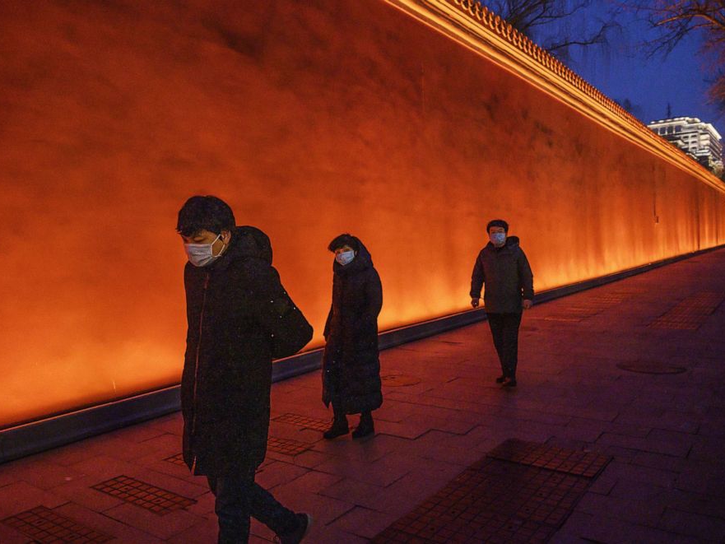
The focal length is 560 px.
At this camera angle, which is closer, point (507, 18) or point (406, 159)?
point (406, 159)

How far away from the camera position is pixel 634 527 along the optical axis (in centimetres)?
302

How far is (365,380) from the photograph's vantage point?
4542 mm

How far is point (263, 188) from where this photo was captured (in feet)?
23.1

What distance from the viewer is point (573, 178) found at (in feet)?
55.5

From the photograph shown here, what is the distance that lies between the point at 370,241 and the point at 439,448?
16.1 ft

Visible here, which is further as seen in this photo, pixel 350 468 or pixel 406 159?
pixel 406 159

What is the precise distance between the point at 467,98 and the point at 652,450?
8.89 m

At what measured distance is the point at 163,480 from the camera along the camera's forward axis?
3.93 meters

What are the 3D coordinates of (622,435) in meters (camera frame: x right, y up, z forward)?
(2.05, -1.29, 4.46)

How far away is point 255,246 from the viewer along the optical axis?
249 centimetres

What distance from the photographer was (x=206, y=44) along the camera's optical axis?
6.33 meters

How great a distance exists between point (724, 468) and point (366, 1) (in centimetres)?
803

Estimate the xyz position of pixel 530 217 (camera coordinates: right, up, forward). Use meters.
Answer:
(4.16, 1.35, 13.99)

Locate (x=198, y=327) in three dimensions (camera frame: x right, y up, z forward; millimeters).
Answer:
(-718, -245, 2428)

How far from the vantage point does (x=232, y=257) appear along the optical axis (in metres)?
2.43

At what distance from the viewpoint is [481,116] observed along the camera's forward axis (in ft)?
39.6

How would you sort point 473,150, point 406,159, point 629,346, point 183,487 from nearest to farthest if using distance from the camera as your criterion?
point 183,487 < point 629,346 < point 406,159 < point 473,150

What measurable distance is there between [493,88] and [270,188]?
746 cm

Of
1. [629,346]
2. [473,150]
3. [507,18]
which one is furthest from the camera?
[507,18]

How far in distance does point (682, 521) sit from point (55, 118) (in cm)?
560

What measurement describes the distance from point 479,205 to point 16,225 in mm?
9083

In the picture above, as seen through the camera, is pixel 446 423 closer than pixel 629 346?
Yes
